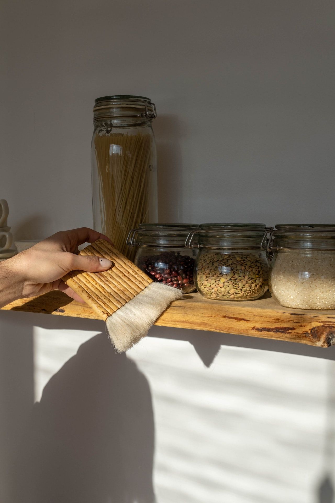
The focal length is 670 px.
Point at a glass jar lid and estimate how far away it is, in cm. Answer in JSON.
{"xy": [229, 236], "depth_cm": 101.6}
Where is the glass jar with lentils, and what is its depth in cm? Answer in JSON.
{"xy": [231, 260], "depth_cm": 100.6}
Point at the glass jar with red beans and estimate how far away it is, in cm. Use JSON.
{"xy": [165, 253], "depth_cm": 108.2}
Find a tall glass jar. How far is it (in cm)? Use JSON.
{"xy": [124, 166], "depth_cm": 113.0}
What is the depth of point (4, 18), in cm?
141.1
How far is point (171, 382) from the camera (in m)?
1.257
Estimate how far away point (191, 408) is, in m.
1.239
